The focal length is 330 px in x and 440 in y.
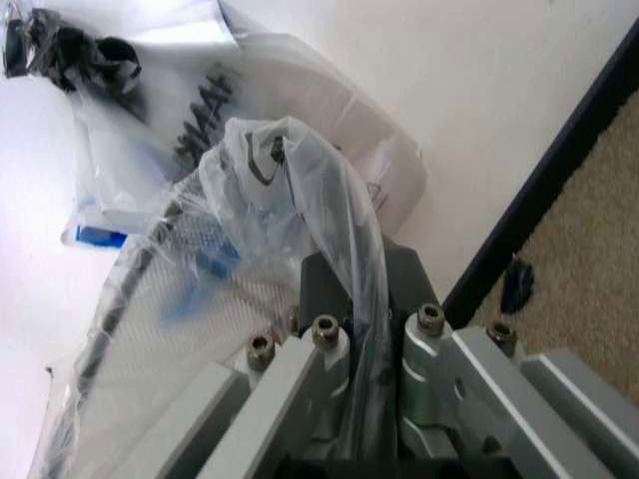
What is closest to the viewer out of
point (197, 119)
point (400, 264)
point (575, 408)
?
point (575, 408)

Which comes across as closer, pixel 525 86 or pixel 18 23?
pixel 18 23

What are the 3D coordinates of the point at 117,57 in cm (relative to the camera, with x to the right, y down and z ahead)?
(-19.9, -13.8, 32.0)

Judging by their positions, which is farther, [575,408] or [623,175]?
[623,175]

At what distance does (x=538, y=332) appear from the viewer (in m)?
0.41

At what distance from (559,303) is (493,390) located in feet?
1.41

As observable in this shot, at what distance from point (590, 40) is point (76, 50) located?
57.1 centimetres

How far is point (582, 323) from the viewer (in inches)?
14.80

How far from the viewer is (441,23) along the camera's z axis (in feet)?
1.20

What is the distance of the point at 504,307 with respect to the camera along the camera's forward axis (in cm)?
46.3

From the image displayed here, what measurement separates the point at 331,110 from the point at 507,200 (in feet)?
0.89

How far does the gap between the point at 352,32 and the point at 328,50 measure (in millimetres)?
30

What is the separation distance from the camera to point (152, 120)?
0.37 m

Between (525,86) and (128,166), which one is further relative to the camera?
(525,86)

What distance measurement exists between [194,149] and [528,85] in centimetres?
41.3

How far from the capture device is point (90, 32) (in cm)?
34.0

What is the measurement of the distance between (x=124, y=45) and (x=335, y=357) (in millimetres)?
343

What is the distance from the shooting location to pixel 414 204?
0.42 meters

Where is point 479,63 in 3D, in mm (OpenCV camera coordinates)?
(194, -159, 382)

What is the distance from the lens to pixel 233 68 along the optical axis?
32.8 centimetres

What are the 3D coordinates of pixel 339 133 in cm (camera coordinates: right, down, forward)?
(2.7, -9.4, 37.7)

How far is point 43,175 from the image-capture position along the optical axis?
388mm

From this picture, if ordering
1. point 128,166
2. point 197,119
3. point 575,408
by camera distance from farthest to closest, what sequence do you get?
point 197,119 → point 128,166 → point 575,408
